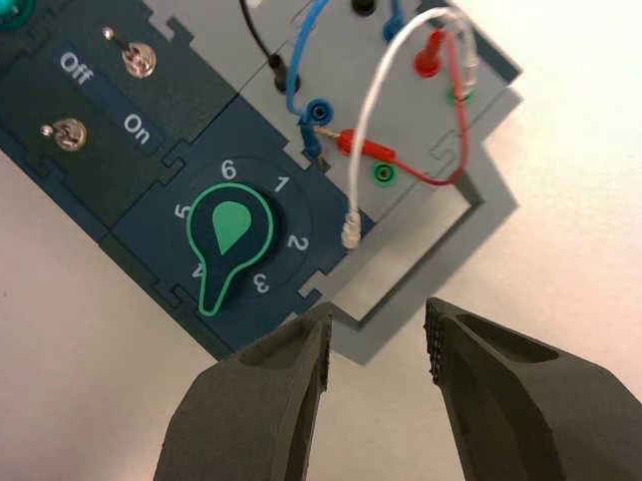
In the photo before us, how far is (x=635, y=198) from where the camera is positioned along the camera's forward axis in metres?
0.28

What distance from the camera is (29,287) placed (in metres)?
0.34

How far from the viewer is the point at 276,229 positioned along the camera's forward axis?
213mm

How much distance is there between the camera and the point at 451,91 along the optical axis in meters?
0.21

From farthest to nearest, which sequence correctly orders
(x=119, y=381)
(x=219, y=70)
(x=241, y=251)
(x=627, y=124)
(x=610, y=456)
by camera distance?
1. (x=119, y=381)
2. (x=627, y=124)
3. (x=219, y=70)
4. (x=241, y=251)
5. (x=610, y=456)

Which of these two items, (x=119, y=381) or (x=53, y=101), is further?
(x=119, y=381)

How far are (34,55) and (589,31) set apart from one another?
34.8 cm

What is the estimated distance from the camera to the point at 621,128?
0.930ft

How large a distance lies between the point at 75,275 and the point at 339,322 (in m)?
0.22

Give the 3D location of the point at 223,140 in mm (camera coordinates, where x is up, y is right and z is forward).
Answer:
(52, -50, 227)

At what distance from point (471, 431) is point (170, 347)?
10.47 inches

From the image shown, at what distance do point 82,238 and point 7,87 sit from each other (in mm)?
121

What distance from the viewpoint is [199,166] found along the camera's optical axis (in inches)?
8.99

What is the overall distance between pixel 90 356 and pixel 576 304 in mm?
357

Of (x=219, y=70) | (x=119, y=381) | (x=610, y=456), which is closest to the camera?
(x=610, y=456)

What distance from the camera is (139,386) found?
32.7 centimetres

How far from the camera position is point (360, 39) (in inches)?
8.59

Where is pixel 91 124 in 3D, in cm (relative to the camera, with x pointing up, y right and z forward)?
(6.1, -12.0, 23.4)

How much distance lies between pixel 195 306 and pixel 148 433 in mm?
159

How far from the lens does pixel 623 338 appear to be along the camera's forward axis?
28.6 centimetres

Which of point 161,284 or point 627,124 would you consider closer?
point 161,284

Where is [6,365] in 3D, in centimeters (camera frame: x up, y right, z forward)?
(-9.4, -23.5, 33.9)
